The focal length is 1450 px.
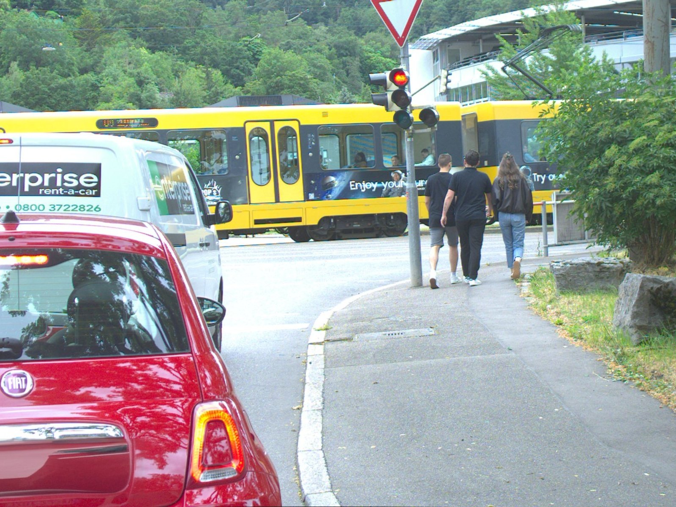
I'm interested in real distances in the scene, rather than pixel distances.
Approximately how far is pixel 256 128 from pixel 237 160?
2.97 ft

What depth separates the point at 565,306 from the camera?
1506 centimetres

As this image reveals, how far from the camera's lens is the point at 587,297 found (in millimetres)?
15552

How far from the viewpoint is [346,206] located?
119 ft

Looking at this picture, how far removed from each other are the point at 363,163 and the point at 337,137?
203 centimetres

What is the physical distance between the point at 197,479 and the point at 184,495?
62mm

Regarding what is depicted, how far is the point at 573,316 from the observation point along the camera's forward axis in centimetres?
1424

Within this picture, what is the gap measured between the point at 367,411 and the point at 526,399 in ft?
3.53

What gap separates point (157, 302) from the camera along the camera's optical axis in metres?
4.49

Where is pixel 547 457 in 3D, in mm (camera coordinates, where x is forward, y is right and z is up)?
(7910, 1142, -1106)

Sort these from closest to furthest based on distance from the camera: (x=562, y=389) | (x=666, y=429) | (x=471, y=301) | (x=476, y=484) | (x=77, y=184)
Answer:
(x=476, y=484) < (x=666, y=429) < (x=77, y=184) < (x=562, y=389) < (x=471, y=301)

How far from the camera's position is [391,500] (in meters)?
7.04

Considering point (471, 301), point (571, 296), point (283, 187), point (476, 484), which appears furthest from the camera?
point (283, 187)

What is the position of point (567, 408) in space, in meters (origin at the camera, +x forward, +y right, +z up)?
(9.32, 1.47, -0.99)

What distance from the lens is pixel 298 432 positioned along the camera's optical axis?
31.0ft

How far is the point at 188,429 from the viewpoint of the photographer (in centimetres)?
425

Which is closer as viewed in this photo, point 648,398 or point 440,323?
point 648,398

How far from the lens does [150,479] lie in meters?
4.14

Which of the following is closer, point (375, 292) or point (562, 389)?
point (562, 389)

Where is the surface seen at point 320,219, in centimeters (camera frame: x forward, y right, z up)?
(3627, -44, 84)

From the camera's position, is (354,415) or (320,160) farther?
(320,160)

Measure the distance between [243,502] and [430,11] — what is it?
628 inches

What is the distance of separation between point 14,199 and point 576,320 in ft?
21.7
